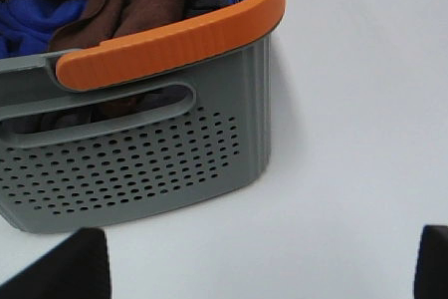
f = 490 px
Q1. To centre the blue cloth located at <25, 25> in the frame, would a right or left pan of the camera help?
A1. left

Q2. If the camera pans right, does the blue cloth located at <25, 25> leave the frame later or earlier than whatever is at the centre right now?
A2. earlier

